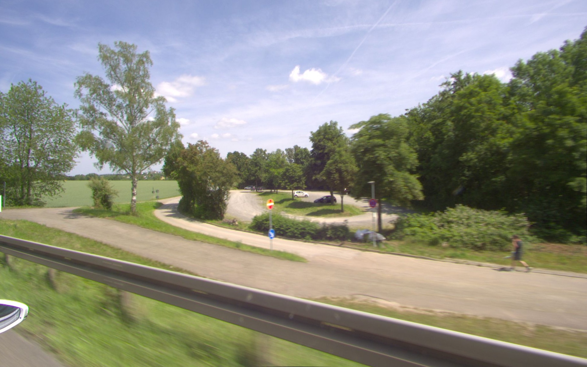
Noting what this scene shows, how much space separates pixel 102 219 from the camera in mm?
25561

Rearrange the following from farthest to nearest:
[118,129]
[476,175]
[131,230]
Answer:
[476,175]
[118,129]
[131,230]

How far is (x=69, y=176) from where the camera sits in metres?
43.0

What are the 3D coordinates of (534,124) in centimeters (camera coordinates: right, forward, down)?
(1683, 2096, -435)

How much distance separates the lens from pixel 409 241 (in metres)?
20.4

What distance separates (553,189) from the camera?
2248cm

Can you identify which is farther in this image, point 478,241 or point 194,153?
point 194,153

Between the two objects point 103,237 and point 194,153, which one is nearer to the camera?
point 103,237

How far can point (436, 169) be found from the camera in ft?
109

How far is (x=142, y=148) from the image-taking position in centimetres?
2657

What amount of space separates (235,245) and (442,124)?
28.3 meters

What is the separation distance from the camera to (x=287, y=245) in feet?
69.4

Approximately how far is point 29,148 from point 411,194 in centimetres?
4301

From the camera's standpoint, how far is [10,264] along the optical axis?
5.42 metres

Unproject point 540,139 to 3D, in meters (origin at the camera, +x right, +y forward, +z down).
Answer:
(17.31, 21.01, -3.34)

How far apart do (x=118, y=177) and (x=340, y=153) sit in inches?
949

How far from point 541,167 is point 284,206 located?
34.0 m

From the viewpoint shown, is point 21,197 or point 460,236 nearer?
point 460,236

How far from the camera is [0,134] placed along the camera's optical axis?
112 feet

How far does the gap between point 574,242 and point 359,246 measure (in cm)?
1406

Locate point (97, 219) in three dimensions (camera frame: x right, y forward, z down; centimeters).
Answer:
(-1660, 2541, 249)

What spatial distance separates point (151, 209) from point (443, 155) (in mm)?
41768

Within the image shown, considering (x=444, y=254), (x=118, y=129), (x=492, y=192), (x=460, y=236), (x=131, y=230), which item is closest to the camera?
(x=444, y=254)
